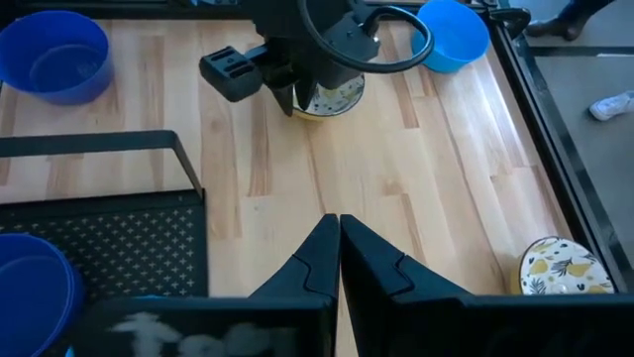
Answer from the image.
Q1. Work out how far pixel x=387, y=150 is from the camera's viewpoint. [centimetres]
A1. 45.1 cm

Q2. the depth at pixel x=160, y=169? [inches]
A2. 15.4 in

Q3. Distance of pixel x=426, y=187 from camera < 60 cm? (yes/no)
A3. yes

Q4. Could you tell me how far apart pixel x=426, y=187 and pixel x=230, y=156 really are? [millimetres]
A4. 265 mm

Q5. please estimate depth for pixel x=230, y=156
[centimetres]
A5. 41.1 cm

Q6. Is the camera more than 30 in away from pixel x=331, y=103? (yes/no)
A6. no

